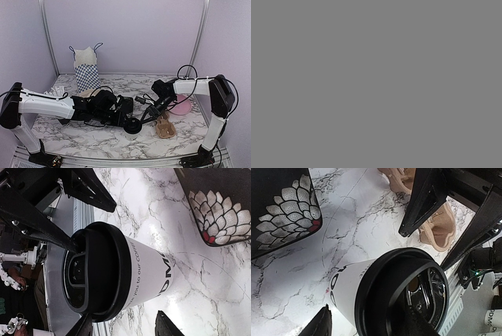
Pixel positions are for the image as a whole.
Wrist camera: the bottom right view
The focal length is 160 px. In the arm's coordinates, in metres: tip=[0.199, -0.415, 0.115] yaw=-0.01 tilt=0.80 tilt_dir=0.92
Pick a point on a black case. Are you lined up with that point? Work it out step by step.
Black case: at (258, 184)
Spot straight below the gripper: (367, 314)
Offset right in the picture ≈ -0.086 m
Offset up in the picture ≈ 0.119 m
Picture right, in the arm's axes = (cos(yaw), sin(yaw)) = (cos(-0.01), sin(-0.01)) = (1.000, -0.010)
Picture up, in the arm's axes = (-sin(yaw), cos(yaw)) = (0.010, 1.000)
Move = offset right · picture right + offset up · picture up = -0.086 · (1.000, -0.010) + 0.119 · (0.010, 1.000) = (-0.085, 0.120) m
New position = tip + move = (0.199, -0.415) + (-0.085, 0.120) = (0.114, -0.295) m
Length of the move = √((-0.085)² + 0.120²) = 0.147 m
Lined up (within 0.02 m)? 0.147 ≥ 0.02, so no
